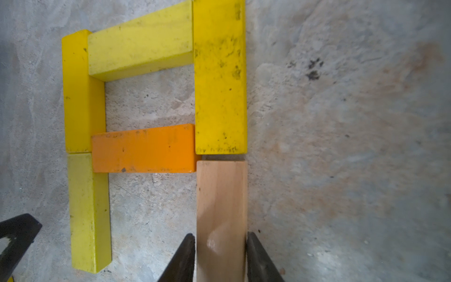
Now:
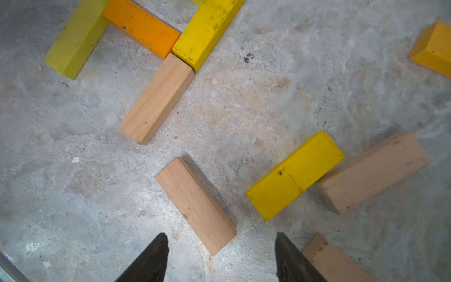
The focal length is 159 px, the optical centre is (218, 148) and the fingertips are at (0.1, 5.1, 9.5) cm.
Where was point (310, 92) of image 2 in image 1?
out of view
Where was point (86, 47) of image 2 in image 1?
[101, 217]
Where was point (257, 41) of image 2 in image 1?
[310, 34]
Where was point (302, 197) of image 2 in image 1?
out of view
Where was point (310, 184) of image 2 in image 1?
out of view
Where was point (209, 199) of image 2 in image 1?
out of view
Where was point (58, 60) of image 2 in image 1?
[84, 259]
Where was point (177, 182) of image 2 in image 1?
out of view
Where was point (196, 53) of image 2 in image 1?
[234, 134]
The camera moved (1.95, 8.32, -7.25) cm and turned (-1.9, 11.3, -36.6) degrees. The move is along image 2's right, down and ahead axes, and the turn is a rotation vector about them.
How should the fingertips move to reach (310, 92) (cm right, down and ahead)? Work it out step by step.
Match in image 1: out of view, so can't triangulate
Estimated depth ≈ 16.6 cm
Right of the camera ≈ 9.7 cm
Down from the camera ≈ -5.5 cm
From the fingertips = (right, down, depth) - fingertips = (9.7, -5.5, 16.6) - (0.1, 5.1, 9.5) = (9.6, -10.6, 7.1) cm
Between the fingers? no
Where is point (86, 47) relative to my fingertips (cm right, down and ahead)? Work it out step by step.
Match in image 1: (101, 217)
Lens distortion: small, but non-square pixels can throw off triangulation
Estimated depth ≈ 18.0 cm
Right of the camera ≈ -15.0 cm
Down from the camera ≈ -10.8 cm
From the fingertips = (right, down, depth) - fingertips = (-15.0, -10.8, 18.0) - (0.1, 5.1, 9.5) = (-15.1, -15.9, 8.5) cm
Between the fingers? no
